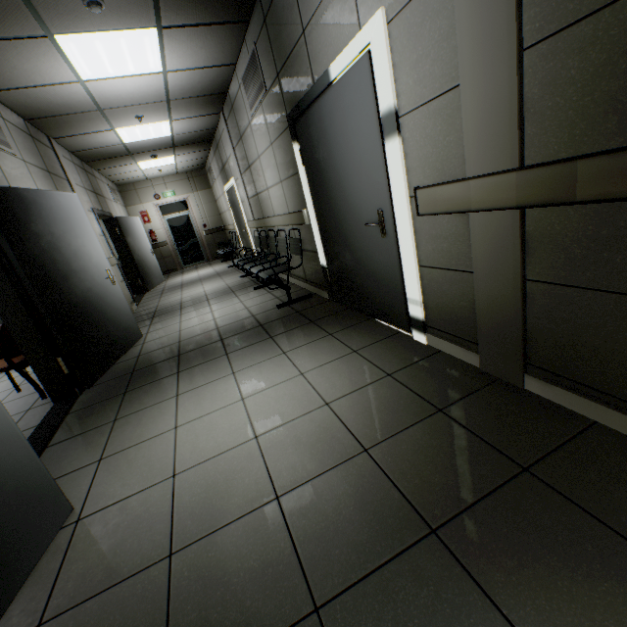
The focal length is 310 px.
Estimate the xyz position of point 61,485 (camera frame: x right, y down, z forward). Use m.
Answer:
(-1.59, 1.08, 1.98)

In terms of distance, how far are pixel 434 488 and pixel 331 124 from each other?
275 cm

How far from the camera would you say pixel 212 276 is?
28.3ft

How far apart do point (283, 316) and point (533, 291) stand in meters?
2.85

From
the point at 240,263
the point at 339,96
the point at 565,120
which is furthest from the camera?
the point at 240,263

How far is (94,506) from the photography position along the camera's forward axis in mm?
1739

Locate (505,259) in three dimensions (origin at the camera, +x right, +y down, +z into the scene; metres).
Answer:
(0.99, -0.28, 1.62)

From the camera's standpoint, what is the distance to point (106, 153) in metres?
6.92

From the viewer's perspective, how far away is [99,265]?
3994 millimetres

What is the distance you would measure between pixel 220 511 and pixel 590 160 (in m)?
2.14

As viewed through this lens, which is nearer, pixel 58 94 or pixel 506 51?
pixel 506 51

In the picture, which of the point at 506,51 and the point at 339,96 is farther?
the point at 339,96

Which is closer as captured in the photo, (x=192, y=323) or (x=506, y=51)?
(x=506, y=51)

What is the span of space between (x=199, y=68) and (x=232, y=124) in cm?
152

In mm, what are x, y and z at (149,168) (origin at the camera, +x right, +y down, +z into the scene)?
(-4940, -4350, 9438)

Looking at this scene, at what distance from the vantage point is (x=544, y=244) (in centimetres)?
145

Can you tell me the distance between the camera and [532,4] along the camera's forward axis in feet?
3.91

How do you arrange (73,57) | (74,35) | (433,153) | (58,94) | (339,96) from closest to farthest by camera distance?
1. (433,153)
2. (339,96)
3. (74,35)
4. (73,57)
5. (58,94)

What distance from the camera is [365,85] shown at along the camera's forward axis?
2137 millimetres

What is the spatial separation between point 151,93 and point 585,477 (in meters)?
6.28

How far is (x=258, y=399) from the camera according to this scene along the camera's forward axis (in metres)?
2.36

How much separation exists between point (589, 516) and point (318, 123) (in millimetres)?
3178

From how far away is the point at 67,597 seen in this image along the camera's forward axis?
131 centimetres
